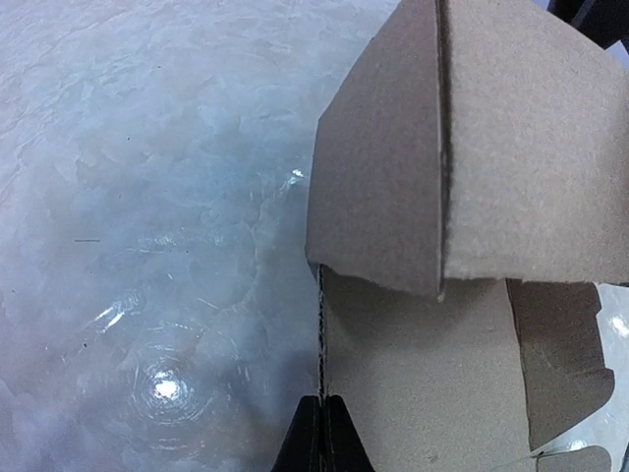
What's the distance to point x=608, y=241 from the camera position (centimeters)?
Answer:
The camera is 6.2 centimeters from point x=608, y=241.
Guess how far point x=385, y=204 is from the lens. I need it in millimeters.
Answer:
I'd say 71 millimeters.
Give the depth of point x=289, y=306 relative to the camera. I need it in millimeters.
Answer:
Maybe 137 millimeters.
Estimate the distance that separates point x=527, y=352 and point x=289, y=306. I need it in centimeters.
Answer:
It's about 12.1 centimeters.
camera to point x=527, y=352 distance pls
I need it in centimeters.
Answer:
The depth is 14.6 centimeters.
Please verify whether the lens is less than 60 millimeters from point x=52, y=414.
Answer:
No
